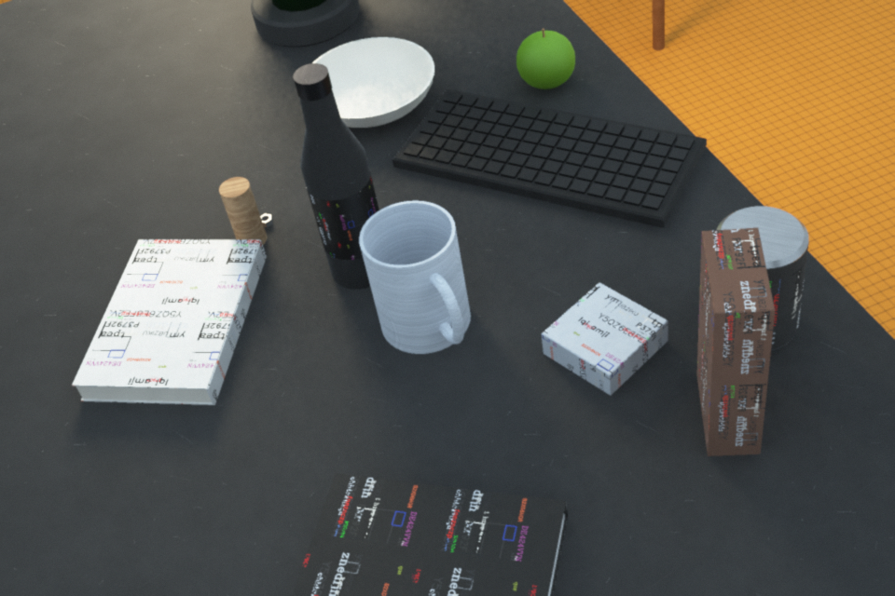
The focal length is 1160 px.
Along the viewing direction, how far away is the book seen at (172,322) (inches)?

42.9 inches.

Along the viewing direction, how far away is the mug seen at (418,286) (inches)?

39.0 inches.

Along the viewing direction, how far away is the bowl seen at (378,79) (inches)?

53.2 inches.

